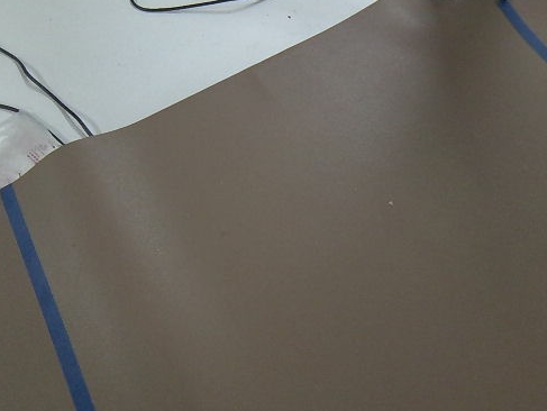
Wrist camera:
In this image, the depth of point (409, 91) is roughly 39 cm.
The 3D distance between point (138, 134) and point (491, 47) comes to 28 cm.
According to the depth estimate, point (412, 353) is 31 cm from the camera.
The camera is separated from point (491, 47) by 40 cm.
